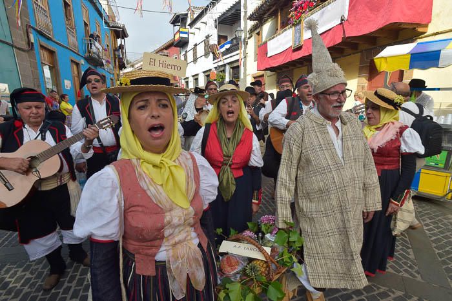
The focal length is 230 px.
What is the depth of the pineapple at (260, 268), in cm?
155.6
